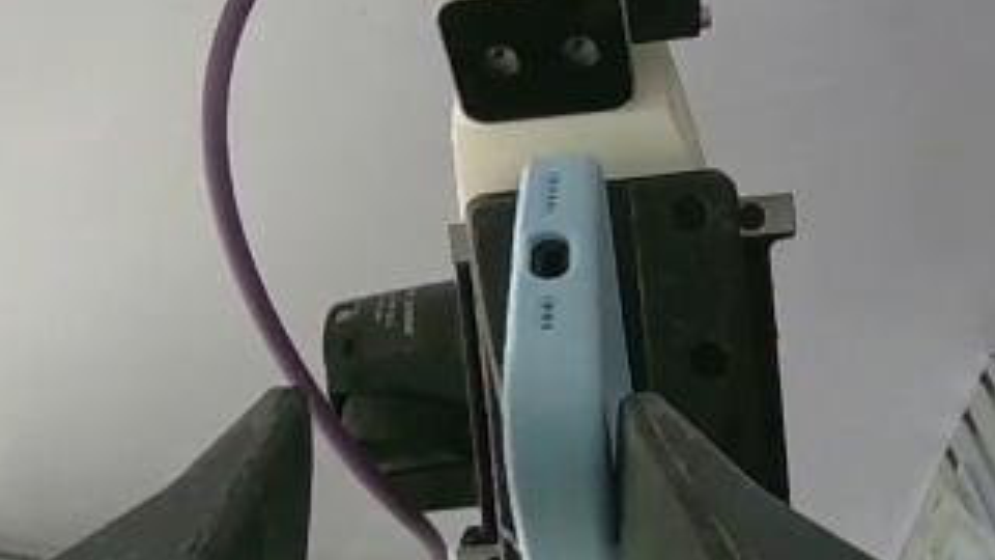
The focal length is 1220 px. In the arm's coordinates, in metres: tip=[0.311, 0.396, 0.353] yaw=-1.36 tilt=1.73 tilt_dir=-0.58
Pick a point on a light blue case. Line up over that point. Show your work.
Light blue case: at (567, 378)
Going straight down, the gripper lands at: (521, 424)
Error right in the picture ≈ 0.006 m
Error up in the picture ≈ 0.001 m
Picture right, in the arm's axes = (cos(yaw), sin(yaw)) = (cos(-1.36), sin(-1.36)) = (0.209, -0.978)
Picture up, in the arm's axes = (-sin(yaw), cos(yaw)) = (0.978, 0.209)
Move = error right · picture right + error up · picture up = 0.006 · (0.209, -0.978) + 0.001 · (0.978, 0.209) = (0.002, -0.006) m
New position = tip + move = (0.311, 0.396) + (0.002, -0.006) = (0.313, 0.390) m
Length of the move = √(0.002² + (-0.006)²) = 0.006 m
Lined up before the move (within 0.02 m)? 0.006 < 0.02, so yes
